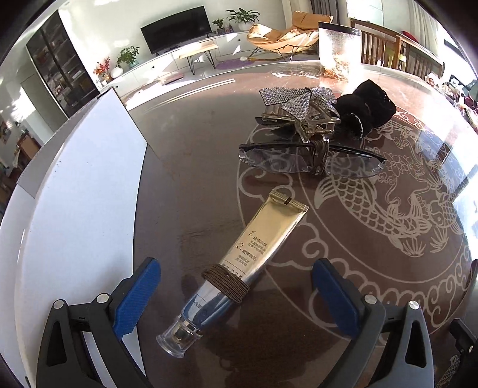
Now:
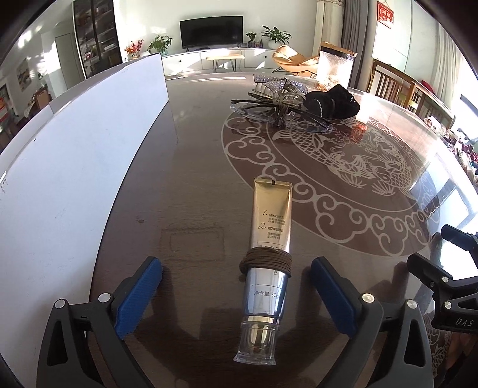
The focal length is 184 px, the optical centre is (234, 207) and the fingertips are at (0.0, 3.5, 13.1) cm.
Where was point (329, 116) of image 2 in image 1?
[367, 131]
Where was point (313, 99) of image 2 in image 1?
[349, 114]
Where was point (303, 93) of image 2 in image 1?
[331, 105]
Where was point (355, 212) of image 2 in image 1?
[415, 297]
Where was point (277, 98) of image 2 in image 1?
[307, 128]
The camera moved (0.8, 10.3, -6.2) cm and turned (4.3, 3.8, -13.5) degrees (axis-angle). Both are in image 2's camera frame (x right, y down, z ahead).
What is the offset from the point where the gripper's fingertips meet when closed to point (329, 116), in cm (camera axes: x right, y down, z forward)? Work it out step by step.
Same point in image 1: (367, 131)
Lens distortion: too large to triangulate
Depth ≈ 23.7 cm
Right of the camera ≈ 15.0 cm
Down from the camera ≈ -14.4 cm
From the fingertips = (right, down, depth) - fingertips = (15.0, -14.4, 23.7) - (0.0, 3.5, 13.1) = (15.0, -17.9, 10.6) cm
Would the fingertips close on that exact spot? no
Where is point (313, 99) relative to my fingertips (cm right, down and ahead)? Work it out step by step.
Same point in image 1: (349, 114)
Lens distortion: too large to triangulate
Depth ≈ 22.1 cm
Right of the camera ≈ 11.8 cm
Down from the camera ≈ -15.9 cm
From the fingertips = (right, down, depth) - fingertips = (11.8, -15.9, 22.1) - (0.0, 3.5, 13.1) = (11.8, -19.4, 9.0) cm
Would the fingertips close on that exact spot? no
